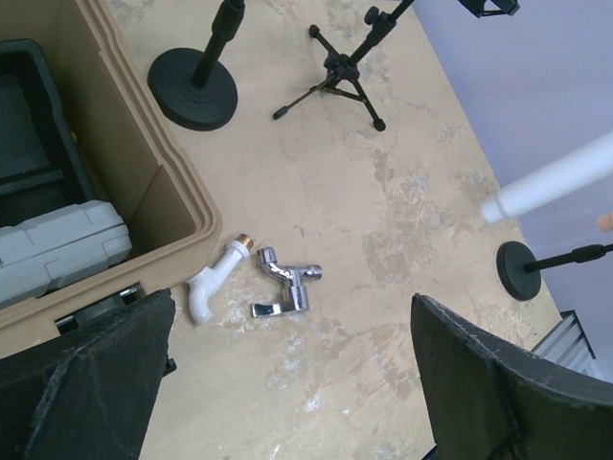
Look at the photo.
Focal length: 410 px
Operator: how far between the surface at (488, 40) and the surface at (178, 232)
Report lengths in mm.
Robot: Approx. 726 millimetres.
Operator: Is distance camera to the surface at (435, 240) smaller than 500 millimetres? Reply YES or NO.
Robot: NO.
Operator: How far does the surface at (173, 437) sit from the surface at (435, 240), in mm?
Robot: Approx. 466 millimetres.
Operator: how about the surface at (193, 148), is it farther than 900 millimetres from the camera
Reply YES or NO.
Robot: NO.
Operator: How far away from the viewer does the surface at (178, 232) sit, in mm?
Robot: Approx. 322 millimetres.
